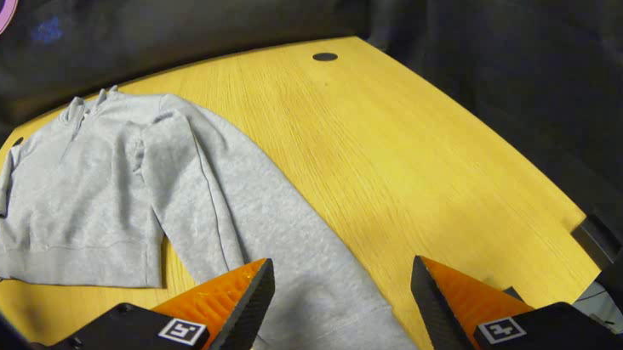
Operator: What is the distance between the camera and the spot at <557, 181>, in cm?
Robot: 51.8 cm
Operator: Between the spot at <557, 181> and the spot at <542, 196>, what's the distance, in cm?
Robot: 45.5 cm
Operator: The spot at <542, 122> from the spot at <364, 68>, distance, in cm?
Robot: 48.4 cm
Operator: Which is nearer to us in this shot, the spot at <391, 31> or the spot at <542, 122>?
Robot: the spot at <542, 122>
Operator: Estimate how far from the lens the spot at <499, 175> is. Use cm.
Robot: 28.7 cm
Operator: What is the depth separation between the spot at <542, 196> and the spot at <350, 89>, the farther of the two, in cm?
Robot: 19.7 cm
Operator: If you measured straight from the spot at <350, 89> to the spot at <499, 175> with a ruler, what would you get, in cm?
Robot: 29.3 cm
